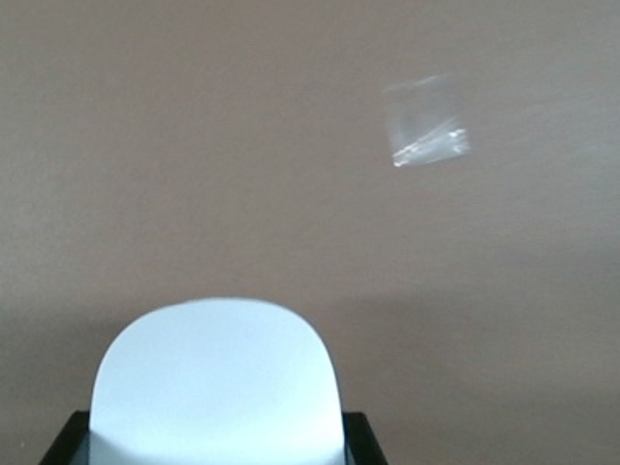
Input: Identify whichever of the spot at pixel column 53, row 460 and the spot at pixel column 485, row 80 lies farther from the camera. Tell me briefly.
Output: Farther: the spot at pixel column 485, row 80
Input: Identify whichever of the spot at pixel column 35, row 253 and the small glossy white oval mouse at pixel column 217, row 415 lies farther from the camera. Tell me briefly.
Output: Farther: the spot at pixel column 35, row 253
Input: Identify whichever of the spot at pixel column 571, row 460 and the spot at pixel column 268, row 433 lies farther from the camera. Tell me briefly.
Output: Farther: the spot at pixel column 571, row 460
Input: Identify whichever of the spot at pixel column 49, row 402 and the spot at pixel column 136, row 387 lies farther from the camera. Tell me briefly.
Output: Farther: the spot at pixel column 49, row 402
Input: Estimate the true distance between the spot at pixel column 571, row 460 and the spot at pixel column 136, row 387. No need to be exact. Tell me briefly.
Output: 15 centimeters or so.
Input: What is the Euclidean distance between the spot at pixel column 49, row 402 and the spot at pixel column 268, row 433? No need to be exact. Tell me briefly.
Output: I get 11 centimeters.
